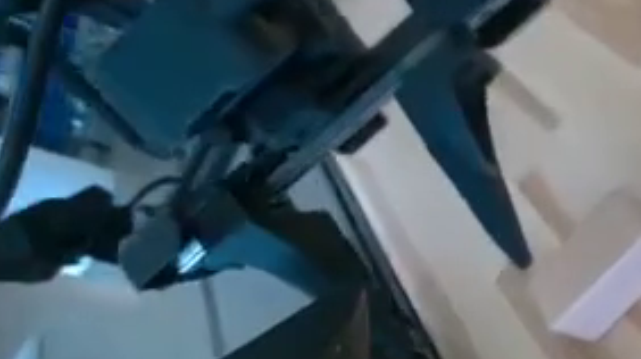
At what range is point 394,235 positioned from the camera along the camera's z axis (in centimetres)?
48.4

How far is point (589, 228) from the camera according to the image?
29.8 cm

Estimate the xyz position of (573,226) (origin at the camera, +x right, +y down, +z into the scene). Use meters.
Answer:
(0.123, 0.023, 0.344)

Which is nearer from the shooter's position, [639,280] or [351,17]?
[639,280]

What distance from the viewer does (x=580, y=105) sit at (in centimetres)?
36.4

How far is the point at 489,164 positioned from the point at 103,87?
120 mm

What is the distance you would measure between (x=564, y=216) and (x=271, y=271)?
155 mm

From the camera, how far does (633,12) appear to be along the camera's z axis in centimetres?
35.1

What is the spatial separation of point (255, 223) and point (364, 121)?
0.175 ft

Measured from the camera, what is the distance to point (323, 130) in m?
0.27

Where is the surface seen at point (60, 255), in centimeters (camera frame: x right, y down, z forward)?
(-24.5, 7.5, 77.8)

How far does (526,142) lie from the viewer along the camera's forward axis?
394 mm

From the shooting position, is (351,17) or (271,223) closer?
(271,223)

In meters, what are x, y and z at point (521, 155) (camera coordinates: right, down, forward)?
(0.111, -0.013, 0.395)

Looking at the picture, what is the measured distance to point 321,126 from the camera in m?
0.27

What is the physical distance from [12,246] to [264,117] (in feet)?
1.84

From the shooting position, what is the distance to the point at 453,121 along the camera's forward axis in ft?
0.80

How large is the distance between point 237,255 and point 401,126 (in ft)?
0.88

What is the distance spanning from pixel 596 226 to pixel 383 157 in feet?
0.80

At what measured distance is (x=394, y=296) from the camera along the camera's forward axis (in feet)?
1.51
